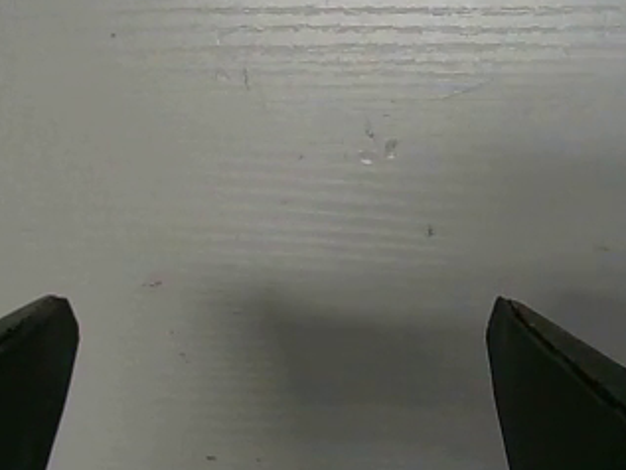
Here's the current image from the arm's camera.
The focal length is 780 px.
1. The point at x=565, y=64 is less than 9.7 cm from camera, true? True or false?
false
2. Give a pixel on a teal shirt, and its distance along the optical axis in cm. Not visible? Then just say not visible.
not visible
